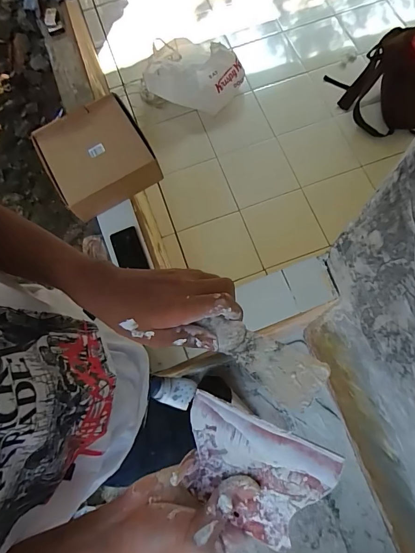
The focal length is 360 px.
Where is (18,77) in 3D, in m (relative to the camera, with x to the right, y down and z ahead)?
(-1.124, -1.189, 2.144)

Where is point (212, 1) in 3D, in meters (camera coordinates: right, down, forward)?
(0.031, -1.587, 2.034)

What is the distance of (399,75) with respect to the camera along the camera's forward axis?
144.3 centimetres

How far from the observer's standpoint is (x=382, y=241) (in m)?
0.632

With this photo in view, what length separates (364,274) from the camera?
2.410 feet

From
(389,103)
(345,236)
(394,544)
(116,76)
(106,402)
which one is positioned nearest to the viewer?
(106,402)

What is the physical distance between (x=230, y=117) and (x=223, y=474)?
5.582 ft

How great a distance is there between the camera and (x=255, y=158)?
5.534 feet

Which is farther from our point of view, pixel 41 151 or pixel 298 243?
pixel 298 243

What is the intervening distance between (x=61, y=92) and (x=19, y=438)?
3.839ft

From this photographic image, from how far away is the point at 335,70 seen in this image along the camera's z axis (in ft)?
5.822

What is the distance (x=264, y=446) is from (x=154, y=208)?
151.1 centimetres

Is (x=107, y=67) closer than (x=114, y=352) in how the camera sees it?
No

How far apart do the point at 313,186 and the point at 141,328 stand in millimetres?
1457

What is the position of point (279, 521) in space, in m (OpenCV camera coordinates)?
(0.059, 0.197, 0.293)

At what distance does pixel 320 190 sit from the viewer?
5.268 ft

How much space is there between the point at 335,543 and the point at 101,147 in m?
1.513

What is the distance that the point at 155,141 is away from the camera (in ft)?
5.828

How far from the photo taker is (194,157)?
173.0 centimetres

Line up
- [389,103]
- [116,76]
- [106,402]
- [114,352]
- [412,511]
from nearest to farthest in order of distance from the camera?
[106,402], [114,352], [412,511], [389,103], [116,76]

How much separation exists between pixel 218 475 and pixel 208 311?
140mm

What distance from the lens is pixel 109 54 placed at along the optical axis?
196.6 centimetres

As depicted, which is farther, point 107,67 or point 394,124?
point 107,67
